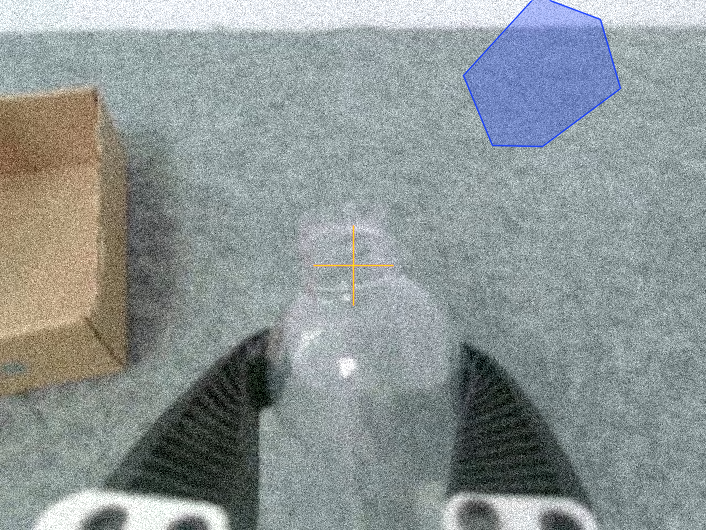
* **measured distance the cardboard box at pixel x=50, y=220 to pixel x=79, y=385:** 5 inches
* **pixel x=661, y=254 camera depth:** 12 inches
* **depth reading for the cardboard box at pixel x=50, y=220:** 12 inches
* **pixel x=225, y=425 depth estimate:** 4 inches
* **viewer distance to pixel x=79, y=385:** 9 inches
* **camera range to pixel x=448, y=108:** 14 inches
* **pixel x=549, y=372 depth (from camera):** 10 inches
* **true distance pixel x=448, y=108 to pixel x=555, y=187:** 4 inches
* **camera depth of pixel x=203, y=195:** 12 inches
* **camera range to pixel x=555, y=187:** 13 inches
